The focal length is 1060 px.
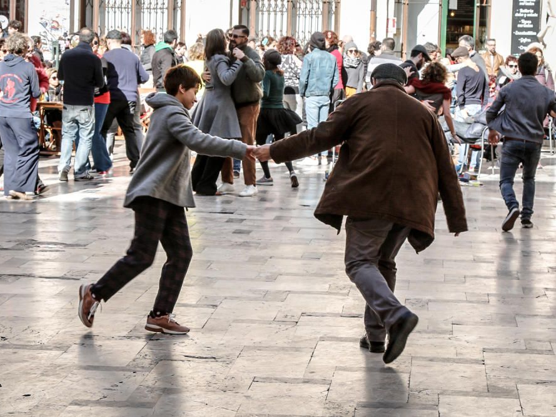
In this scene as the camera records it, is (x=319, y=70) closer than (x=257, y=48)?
Yes

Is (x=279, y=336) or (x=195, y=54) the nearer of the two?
(x=279, y=336)

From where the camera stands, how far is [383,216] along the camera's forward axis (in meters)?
5.17

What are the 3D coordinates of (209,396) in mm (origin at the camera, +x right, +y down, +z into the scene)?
(-303, 828, 4671)

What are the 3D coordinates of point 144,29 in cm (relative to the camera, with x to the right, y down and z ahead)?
(-358, -480, 2843)

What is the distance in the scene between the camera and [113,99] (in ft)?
44.1

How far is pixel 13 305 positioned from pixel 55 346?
1018mm

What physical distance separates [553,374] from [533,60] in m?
5.12

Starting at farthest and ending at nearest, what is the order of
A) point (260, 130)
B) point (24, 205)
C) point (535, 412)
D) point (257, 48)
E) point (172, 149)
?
1. point (257, 48)
2. point (260, 130)
3. point (24, 205)
4. point (172, 149)
5. point (535, 412)

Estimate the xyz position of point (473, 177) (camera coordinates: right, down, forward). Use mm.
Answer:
(2583, -406, 14022)

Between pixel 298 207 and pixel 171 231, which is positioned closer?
pixel 171 231

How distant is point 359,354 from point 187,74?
1.80m

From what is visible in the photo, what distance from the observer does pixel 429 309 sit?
6491 millimetres

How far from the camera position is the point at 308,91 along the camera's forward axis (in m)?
15.5

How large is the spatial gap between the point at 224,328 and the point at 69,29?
23043mm

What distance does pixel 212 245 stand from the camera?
872 cm

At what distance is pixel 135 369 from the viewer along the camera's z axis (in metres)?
5.09

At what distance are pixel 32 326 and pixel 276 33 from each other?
23453 mm

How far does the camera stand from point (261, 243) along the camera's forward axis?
8.85 meters

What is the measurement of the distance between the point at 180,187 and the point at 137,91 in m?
8.34

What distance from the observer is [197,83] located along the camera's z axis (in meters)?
5.91

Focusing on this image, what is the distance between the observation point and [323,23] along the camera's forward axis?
92.9 feet

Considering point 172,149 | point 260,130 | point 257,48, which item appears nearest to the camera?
point 172,149
